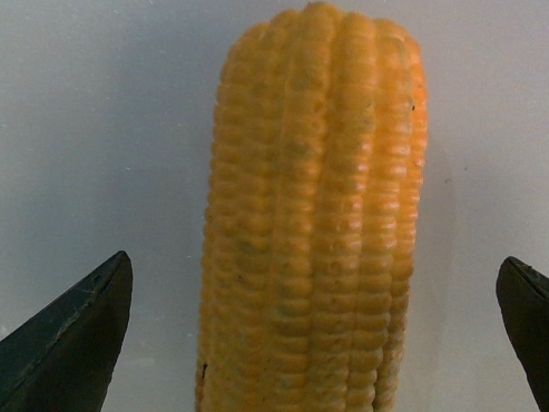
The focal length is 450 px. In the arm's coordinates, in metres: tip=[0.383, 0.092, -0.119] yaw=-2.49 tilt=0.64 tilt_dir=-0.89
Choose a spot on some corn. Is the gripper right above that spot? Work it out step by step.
Corn: at (311, 155)
Spot straight below the gripper: (312, 270)
Gap right in the picture ≈ -0.001 m
Gap up in the picture ≈ 0.023 m
Picture right, in the arm's axes = (cos(yaw), sin(yaw)) = (cos(-2.49), sin(-2.49)) = (-0.795, -0.606)
Picture up, in the arm's axes = (-sin(yaw), cos(yaw)) = (0.606, -0.795)
Move = gap right × picture right + gap up × picture up = -0.001 × (-0.795, -0.606) + 0.023 × (0.606, -0.795) = (0.015, -0.018) m
Goal = tip + move = (0.383, 0.092) + (0.015, -0.018) = (0.398, 0.074) m
Length of the move = √(0.015² + (-0.018)²) = 0.023 m
Lined up (within 0.02 m)? 0.023 ≥ 0.02, so no
